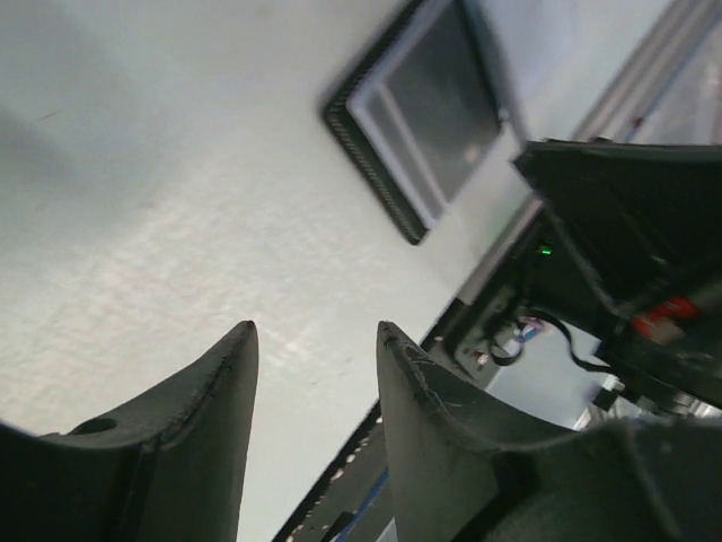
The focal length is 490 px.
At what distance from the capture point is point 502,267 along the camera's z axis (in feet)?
1.158

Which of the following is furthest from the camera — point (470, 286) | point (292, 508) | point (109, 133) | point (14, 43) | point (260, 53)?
point (470, 286)

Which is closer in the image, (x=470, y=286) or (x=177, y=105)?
(x=177, y=105)

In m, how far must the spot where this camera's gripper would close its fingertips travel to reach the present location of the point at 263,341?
0.086

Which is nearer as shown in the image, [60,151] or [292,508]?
[60,151]

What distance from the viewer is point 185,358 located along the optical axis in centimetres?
20.0

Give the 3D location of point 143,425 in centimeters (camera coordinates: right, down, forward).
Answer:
(-3.2, 2.3, 6.9)

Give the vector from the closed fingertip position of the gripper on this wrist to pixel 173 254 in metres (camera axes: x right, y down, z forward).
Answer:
(-0.056, -0.025, 0.027)

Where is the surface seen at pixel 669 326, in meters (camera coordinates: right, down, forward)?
(0.110, 0.020, 0.183)

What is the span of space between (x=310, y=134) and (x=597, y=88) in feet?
0.830

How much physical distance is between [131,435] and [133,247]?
0.386ft

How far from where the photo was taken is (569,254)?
0.344 m

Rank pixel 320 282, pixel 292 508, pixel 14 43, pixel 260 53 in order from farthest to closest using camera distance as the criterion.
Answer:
pixel 292 508 → pixel 320 282 → pixel 260 53 → pixel 14 43

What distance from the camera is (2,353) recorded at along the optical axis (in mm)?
147

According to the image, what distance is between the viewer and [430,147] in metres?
0.243

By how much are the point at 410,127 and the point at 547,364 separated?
38.8 centimetres

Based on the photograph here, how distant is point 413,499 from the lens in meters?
0.088

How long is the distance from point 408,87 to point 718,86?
1.502 feet

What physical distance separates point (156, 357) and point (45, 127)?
0.315ft

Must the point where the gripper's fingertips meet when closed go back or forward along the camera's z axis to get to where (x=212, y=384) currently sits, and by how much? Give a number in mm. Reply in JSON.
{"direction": "back", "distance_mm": 58}

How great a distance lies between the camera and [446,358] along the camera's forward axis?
0.353m

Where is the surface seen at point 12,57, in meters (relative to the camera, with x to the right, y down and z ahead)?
(-0.092, -0.057, 0.120)

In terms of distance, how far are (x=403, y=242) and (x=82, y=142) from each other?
6.74 inches

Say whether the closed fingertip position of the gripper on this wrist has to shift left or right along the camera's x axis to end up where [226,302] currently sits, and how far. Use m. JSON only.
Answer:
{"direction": "left", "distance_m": 0.043}

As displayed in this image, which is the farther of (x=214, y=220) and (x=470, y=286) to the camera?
(x=470, y=286)

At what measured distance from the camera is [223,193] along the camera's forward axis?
7.13 inches

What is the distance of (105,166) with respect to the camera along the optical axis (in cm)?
14.7
